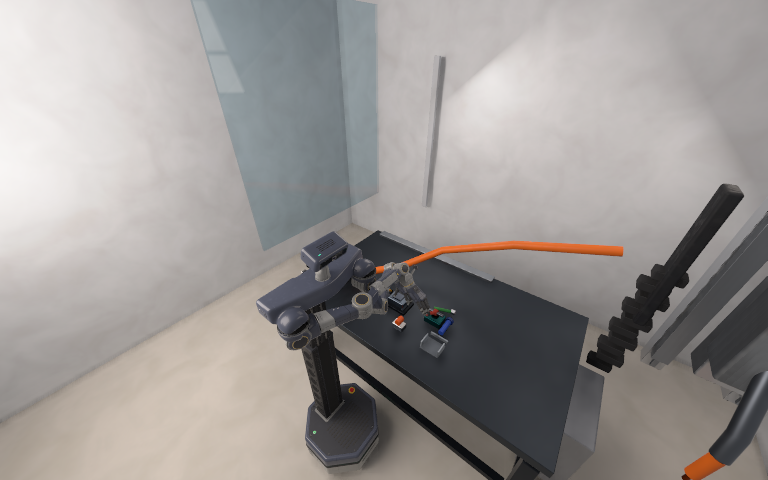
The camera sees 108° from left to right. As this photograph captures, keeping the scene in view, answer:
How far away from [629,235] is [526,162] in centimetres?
106.7

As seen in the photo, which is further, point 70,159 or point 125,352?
point 125,352

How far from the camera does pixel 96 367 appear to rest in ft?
8.401

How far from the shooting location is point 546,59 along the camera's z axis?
2265 millimetres

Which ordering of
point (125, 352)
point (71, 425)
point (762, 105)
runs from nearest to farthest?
point (762, 105) < point (71, 425) < point (125, 352)

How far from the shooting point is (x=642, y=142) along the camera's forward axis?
2129 millimetres

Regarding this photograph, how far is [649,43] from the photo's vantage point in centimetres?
189.7

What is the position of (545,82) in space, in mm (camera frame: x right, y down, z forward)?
(1341, -1307, 2333)

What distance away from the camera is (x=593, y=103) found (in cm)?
220.5

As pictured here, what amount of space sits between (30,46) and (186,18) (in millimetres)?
972

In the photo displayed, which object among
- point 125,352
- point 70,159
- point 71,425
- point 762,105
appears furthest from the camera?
point 125,352

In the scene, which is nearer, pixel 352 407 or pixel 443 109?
pixel 352 407

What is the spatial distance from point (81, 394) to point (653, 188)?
496.5 cm

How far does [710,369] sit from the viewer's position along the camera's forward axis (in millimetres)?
1386

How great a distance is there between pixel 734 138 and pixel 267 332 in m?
4.001

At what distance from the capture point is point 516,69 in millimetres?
2418

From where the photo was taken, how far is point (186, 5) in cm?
220.4

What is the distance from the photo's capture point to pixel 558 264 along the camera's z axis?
2922 millimetres

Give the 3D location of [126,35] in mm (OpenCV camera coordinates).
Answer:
(-1840, -1461, 2008)

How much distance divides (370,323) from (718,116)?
8.869ft

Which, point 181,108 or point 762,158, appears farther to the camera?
point 181,108

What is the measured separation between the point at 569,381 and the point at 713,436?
1.585 m

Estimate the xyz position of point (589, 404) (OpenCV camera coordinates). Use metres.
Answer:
(1.263, 1.011, 1.727)
